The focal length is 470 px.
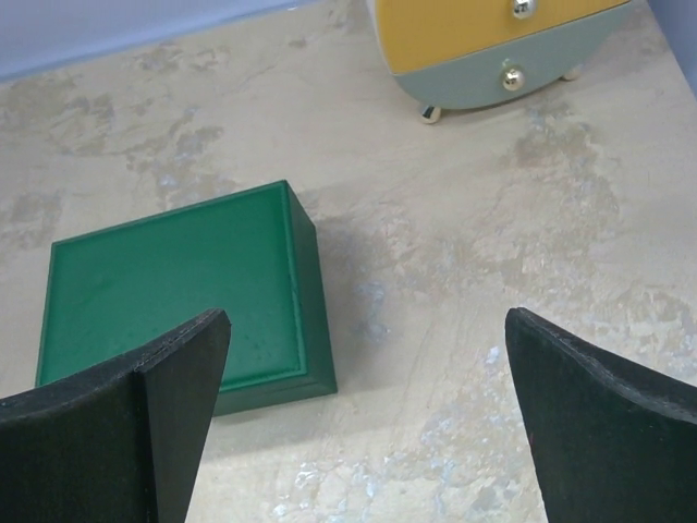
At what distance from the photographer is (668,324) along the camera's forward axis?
1.230 ft

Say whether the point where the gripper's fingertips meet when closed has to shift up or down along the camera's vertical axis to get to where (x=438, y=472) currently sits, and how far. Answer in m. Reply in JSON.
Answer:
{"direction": "down", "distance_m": 0.151}

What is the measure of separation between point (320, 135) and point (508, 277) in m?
0.260

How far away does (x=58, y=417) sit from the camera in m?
0.071

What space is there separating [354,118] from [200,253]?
242 mm

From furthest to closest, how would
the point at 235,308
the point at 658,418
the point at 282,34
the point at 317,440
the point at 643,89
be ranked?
the point at 282,34, the point at 643,89, the point at 317,440, the point at 235,308, the point at 658,418

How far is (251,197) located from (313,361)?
0.498 feet

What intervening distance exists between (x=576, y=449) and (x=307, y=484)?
1.116 feet

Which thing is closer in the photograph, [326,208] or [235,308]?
[235,308]

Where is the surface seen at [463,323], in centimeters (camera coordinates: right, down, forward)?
(10.2, 5.5, 41.5)

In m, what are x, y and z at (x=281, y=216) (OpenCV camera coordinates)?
(-0.055, -0.037, 0.397)

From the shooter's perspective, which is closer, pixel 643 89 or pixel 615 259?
pixel 615 259

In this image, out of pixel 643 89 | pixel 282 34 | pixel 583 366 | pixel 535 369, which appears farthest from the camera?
pixel 282 34

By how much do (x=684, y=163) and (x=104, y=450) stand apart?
510mm

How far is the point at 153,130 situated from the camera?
599mm

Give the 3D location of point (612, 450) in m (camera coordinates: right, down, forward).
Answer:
(0.048, 0.034, 0.082)

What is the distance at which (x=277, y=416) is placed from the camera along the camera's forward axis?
42.1 centimetres

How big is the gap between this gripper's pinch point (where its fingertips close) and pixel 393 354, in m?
0.279

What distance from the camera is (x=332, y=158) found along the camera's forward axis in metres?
0.520

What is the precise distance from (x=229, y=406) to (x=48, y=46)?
2.056ft

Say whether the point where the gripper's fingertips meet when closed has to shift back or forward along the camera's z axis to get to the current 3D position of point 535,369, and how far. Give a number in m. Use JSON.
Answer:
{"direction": "back", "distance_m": 0.029}

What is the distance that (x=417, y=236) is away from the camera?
0.458 metres

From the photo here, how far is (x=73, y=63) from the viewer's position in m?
0.690

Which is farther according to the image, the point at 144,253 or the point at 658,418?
the point at 144,253

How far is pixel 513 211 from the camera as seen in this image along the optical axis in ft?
1.462

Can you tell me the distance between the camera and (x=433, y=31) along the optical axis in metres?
0.387

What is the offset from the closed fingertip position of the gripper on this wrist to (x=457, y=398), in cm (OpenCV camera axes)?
(8.7, 9.7, 24.2)
